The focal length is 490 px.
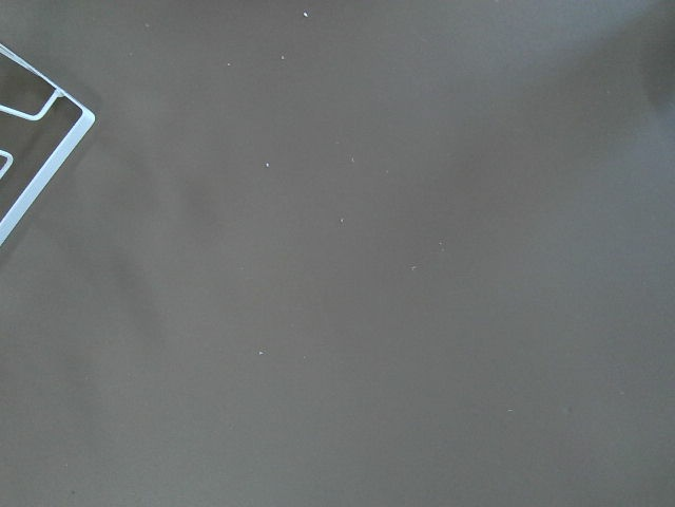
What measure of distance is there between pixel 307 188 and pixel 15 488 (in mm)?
296

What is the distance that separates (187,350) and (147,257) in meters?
0.071

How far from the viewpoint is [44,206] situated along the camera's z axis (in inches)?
13.76

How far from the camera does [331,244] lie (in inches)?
13.50

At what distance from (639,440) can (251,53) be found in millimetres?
380

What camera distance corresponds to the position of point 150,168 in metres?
0.348

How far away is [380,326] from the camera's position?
34.0cm

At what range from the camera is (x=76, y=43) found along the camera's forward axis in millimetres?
352

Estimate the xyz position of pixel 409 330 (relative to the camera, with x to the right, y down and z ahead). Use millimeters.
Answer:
(50, 51, 339)

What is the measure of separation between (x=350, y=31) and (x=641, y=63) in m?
0.205

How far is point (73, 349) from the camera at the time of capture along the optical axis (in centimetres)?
34.6

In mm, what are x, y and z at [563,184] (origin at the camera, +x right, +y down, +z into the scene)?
(156, -50, 339)

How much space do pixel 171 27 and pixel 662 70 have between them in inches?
13.68

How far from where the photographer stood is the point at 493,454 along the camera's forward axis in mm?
335

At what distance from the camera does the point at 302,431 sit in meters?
0.339

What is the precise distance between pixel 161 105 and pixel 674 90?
0.360 meters

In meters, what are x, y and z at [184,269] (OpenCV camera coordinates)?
(-0.108, 0.009, 0.345)

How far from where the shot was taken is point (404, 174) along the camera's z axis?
0.343m
